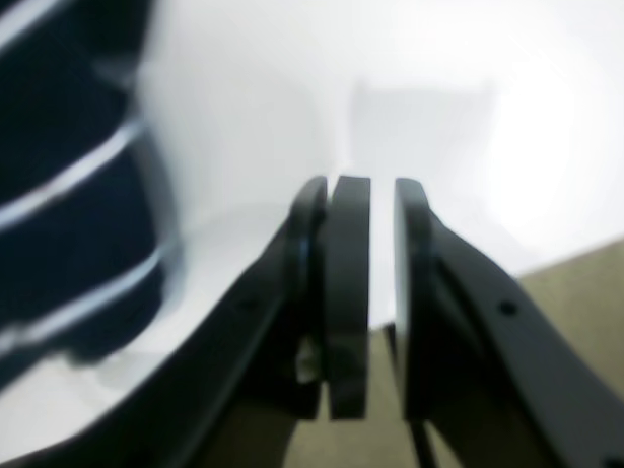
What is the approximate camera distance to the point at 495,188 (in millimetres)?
143

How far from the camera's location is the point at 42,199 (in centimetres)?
14.8

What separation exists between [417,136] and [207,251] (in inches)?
2.47

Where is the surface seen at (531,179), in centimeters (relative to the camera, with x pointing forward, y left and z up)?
(14.2, -5.8, 1.4)

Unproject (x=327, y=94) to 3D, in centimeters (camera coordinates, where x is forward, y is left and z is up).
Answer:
(13.4, -0.4, 3.3)

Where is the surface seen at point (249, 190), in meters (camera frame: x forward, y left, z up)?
(0.145, 0.015, 0.011)

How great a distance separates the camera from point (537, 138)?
0.451 ft

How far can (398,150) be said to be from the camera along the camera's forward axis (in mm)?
140

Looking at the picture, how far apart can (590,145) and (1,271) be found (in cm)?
15.8

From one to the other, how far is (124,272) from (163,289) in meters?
0.01

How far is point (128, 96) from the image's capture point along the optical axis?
0.14 meters

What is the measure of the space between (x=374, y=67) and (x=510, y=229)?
0.06 meters

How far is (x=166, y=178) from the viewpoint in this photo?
144 millimetres

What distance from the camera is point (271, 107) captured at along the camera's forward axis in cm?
13.6

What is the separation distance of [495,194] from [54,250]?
0.12m

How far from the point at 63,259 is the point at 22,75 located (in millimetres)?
47

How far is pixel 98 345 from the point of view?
166 mm

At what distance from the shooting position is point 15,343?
0.544ft
